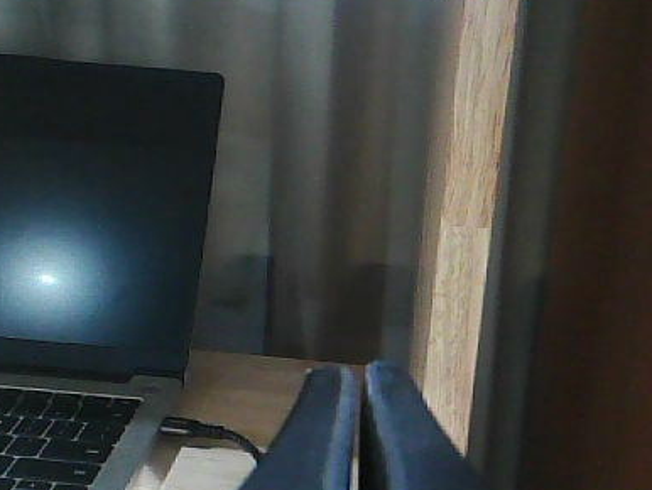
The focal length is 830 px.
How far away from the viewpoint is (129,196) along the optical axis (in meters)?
0.580

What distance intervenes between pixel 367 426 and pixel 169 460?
42.2cm

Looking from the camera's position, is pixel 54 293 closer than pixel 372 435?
No

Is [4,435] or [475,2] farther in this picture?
[4,435]

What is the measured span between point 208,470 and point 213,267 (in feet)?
0.729

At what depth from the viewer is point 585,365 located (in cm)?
66.1

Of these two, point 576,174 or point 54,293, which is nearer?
point 54,293

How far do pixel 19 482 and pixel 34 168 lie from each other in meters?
0.228

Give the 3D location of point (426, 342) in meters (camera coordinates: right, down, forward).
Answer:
(0.038, 0.037, 0.319)

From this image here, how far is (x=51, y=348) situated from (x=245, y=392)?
0.434 feet

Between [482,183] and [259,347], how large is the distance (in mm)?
444

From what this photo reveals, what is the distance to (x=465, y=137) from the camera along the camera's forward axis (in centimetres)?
28.4

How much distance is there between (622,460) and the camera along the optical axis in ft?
1.863

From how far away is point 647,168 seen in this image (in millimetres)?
537

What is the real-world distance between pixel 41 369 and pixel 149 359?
0.071 meters

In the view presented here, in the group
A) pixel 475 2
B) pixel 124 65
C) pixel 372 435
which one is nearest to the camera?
pixel 372 435

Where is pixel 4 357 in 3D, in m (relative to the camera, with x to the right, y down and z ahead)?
(-0.213, 0.074, 0.569)

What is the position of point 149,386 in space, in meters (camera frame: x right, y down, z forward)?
(-0.114, 0.091, 0.552)

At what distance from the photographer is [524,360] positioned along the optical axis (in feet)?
2.434

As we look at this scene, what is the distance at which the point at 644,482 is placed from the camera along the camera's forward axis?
52.7 cm

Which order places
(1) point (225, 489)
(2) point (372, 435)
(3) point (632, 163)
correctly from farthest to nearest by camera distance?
1. (3) point (632, 163)
2. (1) point (225, 489)
3. (2) point (372, 435)

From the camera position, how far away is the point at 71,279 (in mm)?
574

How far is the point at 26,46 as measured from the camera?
0.652m
